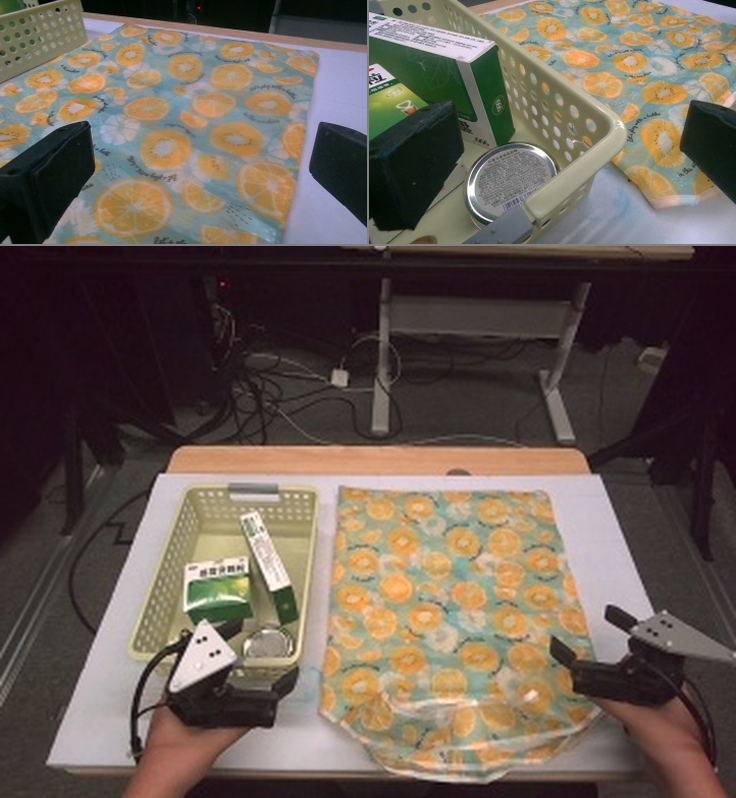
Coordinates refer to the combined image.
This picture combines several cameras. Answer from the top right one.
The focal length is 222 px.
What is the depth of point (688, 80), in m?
0.26
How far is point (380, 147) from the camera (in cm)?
5.4
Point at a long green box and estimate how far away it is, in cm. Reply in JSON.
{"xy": [431, 65], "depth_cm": 14.8}
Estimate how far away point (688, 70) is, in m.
0.28
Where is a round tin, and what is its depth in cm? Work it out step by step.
Position in the image: (510, 178)
Opposite edges: (464, 201), (546, 154)
Span in pixels = sqrt((546 - 464)^2 + (201 - 154)^2) = 95 px
Physical span ≈ 6.4 cm
Distance from the camera = focal length * physical span / span in pixels = 222 * 6.4 / 95 = 15.0 cm
